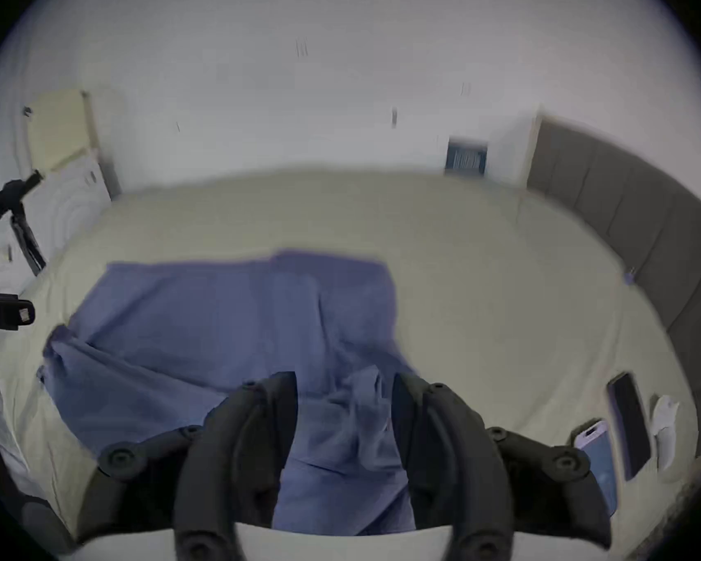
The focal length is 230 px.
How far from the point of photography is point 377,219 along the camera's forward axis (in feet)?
1.531

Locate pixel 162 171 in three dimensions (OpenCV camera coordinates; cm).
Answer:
(-96.5, -55.1, 85.5)

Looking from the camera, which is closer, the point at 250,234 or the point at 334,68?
the point at 250,234

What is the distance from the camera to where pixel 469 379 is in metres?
0.216

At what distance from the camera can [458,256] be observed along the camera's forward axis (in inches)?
14.49

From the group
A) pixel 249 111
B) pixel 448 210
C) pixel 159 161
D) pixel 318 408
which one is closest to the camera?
pixel 318 408

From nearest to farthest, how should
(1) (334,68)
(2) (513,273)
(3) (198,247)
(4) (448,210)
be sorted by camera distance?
(2) (513,273), (3) (198,247), (4) (448,210), (1) (334,68)

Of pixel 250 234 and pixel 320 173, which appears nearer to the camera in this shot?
pixel 250 234

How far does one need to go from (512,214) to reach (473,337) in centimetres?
43.1

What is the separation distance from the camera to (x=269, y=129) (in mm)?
759

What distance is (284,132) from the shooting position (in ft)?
2.521

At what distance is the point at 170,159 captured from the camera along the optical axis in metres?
0.816

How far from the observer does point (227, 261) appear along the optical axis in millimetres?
352

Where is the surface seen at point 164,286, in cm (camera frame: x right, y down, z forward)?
(-30.3, 1.3, 30.3)

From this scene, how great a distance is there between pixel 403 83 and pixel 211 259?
33.24 inches

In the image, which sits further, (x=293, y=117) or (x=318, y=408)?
(x=293, y=117)

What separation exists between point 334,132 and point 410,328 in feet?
2.650

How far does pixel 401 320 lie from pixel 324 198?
404 millimetres

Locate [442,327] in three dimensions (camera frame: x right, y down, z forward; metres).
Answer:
(0.113, 0.057, 0.268)

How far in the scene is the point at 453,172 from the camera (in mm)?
808

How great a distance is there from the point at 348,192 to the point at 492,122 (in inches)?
27.38

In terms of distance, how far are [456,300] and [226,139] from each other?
3.385 ft

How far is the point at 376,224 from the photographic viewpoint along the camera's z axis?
451 mm
